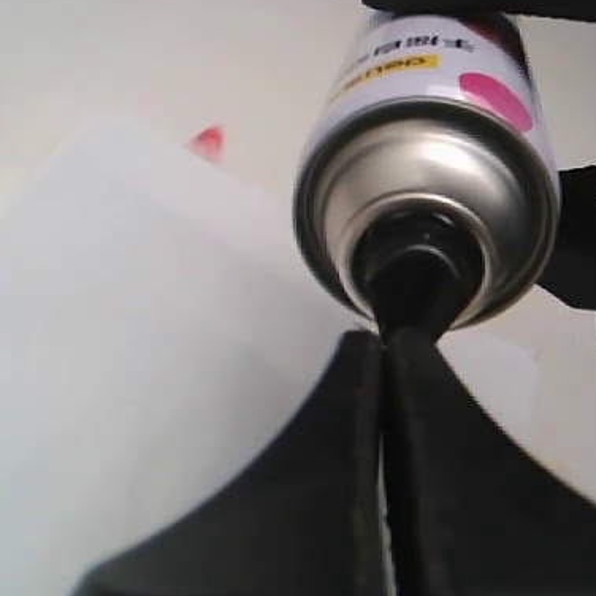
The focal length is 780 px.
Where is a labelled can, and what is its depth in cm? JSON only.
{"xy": [430, 129], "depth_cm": 16.1}
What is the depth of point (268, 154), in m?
0.381
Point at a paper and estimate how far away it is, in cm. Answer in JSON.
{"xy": [133, 330], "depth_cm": 28.8}
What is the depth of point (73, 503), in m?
0.243
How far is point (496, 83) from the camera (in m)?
0.176
